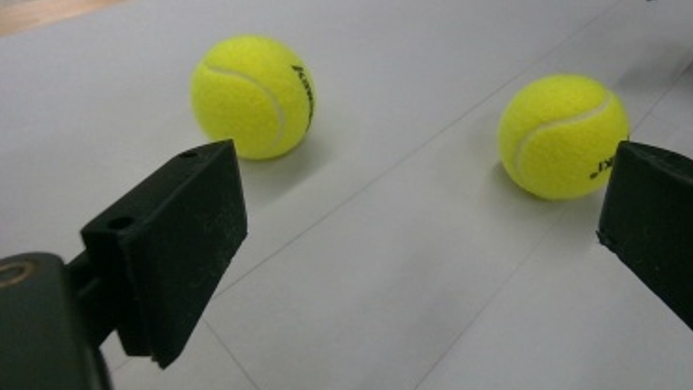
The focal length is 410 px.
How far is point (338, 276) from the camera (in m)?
0.196
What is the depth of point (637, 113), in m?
0.297
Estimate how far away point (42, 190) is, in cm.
21.4
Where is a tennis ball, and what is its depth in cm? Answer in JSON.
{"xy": [251, 85], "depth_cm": 19.9}
